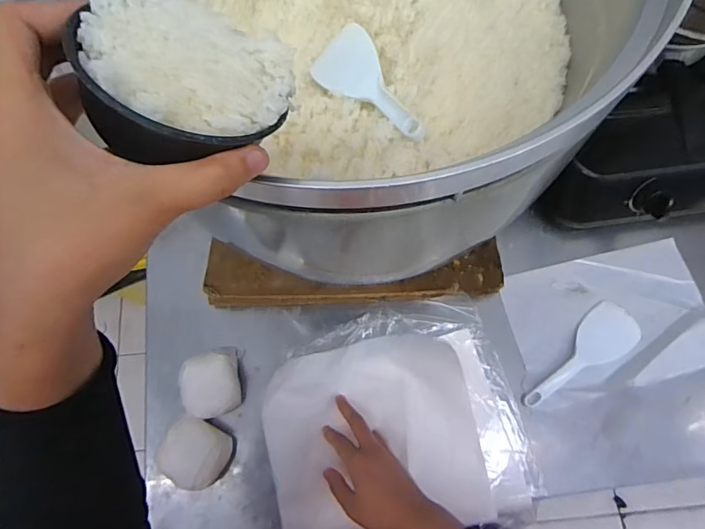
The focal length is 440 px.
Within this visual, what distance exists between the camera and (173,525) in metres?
0.555

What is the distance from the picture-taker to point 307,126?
43.4 centimetres

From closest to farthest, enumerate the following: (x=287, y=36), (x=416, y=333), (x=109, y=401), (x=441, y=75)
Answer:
(x=109, y=401)
(x=441, y=75)
(x=287, y=36)
(x=416, y=333)

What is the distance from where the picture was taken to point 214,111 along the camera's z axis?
19.3 cm

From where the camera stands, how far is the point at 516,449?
1.868 ft

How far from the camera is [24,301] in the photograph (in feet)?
0.541

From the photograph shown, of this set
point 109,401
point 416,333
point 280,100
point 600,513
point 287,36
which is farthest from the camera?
point 600,513

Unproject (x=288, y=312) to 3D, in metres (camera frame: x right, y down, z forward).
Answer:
(-0.092, 0.069, 0.640)

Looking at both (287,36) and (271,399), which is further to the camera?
(271,399)

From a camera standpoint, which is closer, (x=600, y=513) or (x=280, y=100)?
(x=280, y=100)

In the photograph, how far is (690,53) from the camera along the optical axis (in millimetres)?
523

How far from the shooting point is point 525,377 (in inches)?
23.54

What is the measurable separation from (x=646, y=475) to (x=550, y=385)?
15.9 centimetres

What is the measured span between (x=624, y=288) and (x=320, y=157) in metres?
0.498

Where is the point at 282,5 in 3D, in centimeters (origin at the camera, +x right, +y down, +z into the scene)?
(-7.5, -27.8, 47.8)

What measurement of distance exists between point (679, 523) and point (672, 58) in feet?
4.533

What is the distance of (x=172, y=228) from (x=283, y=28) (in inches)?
12.28

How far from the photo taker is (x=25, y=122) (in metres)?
0.161

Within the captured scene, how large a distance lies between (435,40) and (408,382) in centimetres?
40.4

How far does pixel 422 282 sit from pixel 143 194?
463 mm

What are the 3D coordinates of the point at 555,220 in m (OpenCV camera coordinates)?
(0.298, -0.064, 0.654)

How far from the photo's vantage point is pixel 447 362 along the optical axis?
23.26 inches

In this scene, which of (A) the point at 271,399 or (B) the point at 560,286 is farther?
(B) the point at 560,286
